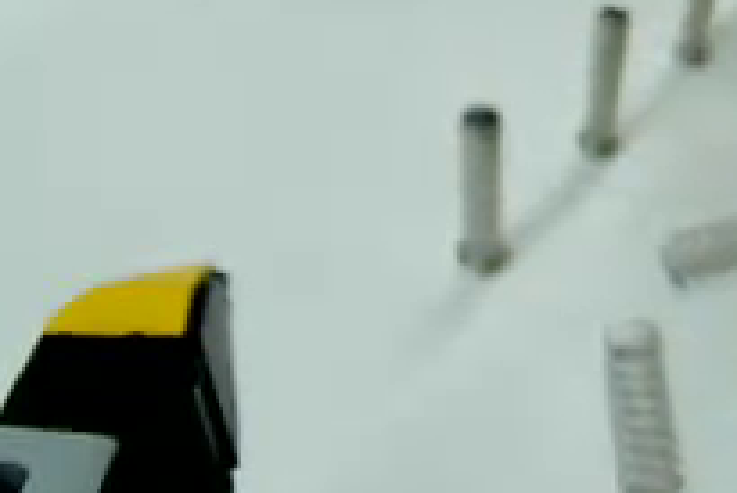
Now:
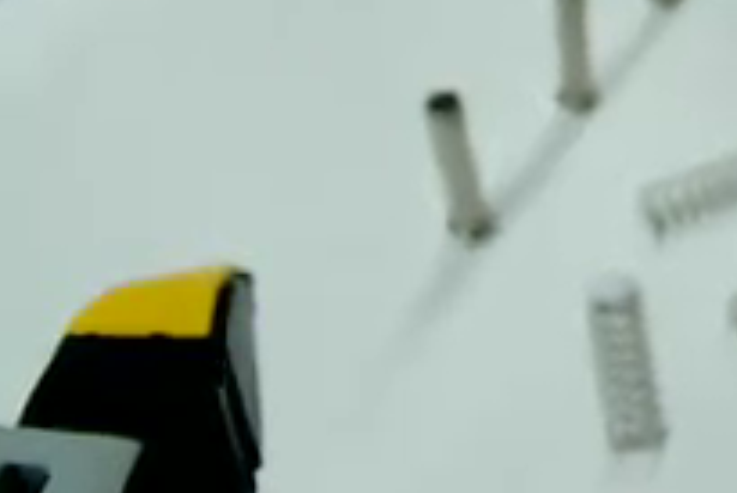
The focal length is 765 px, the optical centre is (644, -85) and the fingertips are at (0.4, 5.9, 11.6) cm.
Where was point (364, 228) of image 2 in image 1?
[372, 240]
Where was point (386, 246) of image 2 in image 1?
[395, 261]
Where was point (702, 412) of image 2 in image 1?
[719, 466]
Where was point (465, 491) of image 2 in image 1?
out of view
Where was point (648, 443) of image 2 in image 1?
out of view
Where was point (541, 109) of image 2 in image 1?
[561, 148]
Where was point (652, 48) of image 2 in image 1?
[674, 104]
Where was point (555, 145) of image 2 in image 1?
[573, 186]
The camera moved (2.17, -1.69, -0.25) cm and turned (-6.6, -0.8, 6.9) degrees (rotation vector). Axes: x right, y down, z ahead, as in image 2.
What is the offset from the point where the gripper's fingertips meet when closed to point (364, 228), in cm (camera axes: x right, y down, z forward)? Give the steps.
Same point in image 1: (372, 240)
Lens distortion: too large to triangulate
Depth: about 22.9 cm
Right of the camera: about -9.4 cm
Down from the camera: about 10.5 cm
From the fingertips = (right, down, depth) - fingertips = (-9.4, 10.5, 22.9) - (0.4, 5.9, 11.6) = (-9.8, 4.6, 11.3) cm
Between the fingers? no
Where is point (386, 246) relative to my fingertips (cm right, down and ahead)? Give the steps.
Same point in image 1: (395, 261)
Lens distortion: too large to triangulate
Depth: about 22.3 cm
Right of the camera: about -8.4 cm
Down from the camera: about 10.8 cm
From the fingertips = (right, down, depth) - fingertips = (-8.4, 10.8, 22.3) - (0.4, 5.9, 11.6) = (-8.8, 4.9, 10.7) cm
Between the fingers? no
